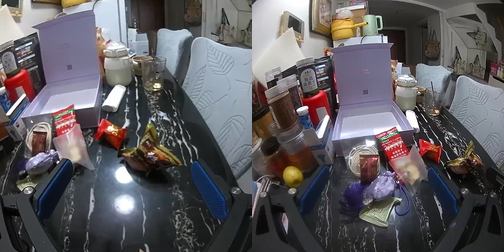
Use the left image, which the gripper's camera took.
Q: What distance is the purple sachet at [39, 163] from the camera at, in inches? Return JSON.
A: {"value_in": 8.1}
Q: How wide is the white roll at [113, 98] where the fingers would close on it, in inches? Return JSON.
A: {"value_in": 1.8}
Q: Can you tell how far the red-green packet at [64, 120] is from the camera, in inches? Return JSON.
A: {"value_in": 11.8}
Q: Which object has the greater depth, the red snack packet at [112, 133] or the frosted pouch at [75, 144]? Return JSON.
A: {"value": "red snack packet"}
Q: The gold-brown wrapper at [149, 156] — depth, in inches? Return JSON.
A: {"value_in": 8.2}
